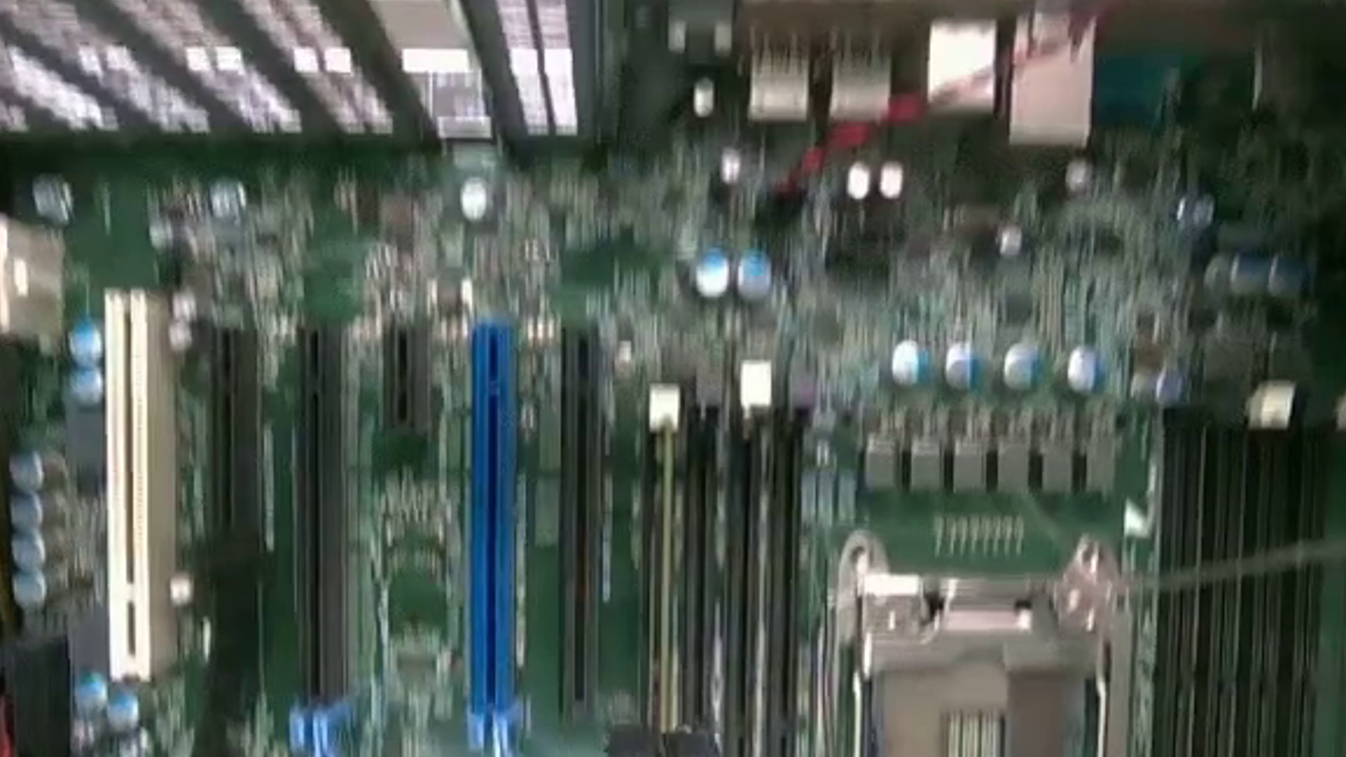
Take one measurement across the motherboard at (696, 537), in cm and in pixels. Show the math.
Real size ≈ 27.2 cm
Edges: (16, 561), (1153, 521)
Apparent size = √((1153 - 16)² + (561 - 521)²) = 1138 px
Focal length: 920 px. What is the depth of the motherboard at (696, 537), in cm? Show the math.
Distance from the camera = focal length × real size / apparent size = 920 × 27.2 / 1138 = 22.0 cm
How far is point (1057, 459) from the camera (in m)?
0.215
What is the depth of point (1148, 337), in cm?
21.9
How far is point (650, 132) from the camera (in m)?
0.218
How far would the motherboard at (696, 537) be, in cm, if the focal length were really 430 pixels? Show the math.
Distance from the camera = focal length × real size / apparent size = 430 × 27.2 / 1138 = 10.3 cm
